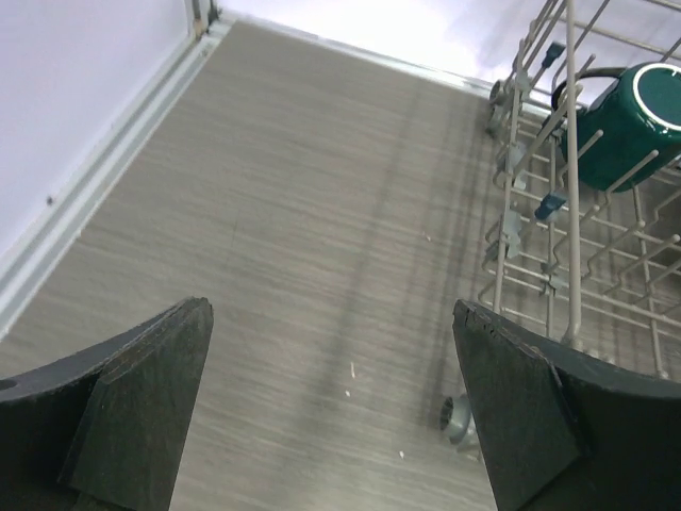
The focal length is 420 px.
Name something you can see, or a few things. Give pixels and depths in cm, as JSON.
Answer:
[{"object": "green mug", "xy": [628, 128], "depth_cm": 34.4}]

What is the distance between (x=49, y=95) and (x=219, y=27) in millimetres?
238

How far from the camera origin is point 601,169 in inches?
15.23

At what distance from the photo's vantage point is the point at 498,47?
48.4cm

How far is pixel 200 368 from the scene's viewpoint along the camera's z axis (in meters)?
0.140

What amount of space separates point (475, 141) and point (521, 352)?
407 millimetres

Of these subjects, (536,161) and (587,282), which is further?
(536,161)

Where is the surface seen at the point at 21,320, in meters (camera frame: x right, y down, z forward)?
(-0.227, 0.045, 0.293)

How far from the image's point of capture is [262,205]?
1.223 feet

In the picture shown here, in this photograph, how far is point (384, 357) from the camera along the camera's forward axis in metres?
0.322

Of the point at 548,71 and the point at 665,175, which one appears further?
the point at 548,71

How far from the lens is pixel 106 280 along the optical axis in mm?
317

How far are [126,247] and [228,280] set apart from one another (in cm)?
8.7

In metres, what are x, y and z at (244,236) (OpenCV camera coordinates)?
(-0.083, -0.018, 0.355)

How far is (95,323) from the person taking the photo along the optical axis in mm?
300

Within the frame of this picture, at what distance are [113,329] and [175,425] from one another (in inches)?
8.57

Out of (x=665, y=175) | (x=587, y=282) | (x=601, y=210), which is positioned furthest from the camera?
(x=665, y=175)

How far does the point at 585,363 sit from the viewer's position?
88 mm
